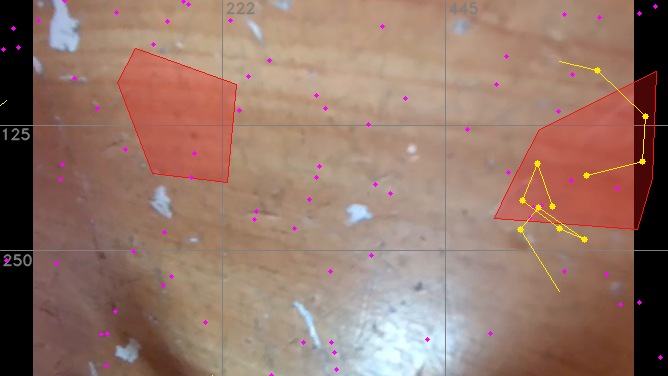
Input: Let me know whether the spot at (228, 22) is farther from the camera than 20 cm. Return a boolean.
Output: false
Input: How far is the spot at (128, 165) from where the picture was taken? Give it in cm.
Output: 11.7
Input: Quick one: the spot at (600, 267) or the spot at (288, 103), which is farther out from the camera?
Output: spot at (288, 103)
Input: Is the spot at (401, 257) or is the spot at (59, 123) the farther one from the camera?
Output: spot at (59, 123)
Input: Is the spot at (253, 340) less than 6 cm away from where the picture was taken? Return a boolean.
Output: false
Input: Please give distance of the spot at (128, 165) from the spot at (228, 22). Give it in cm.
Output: 4.3
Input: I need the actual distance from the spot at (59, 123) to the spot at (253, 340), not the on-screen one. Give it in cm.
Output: 7.1
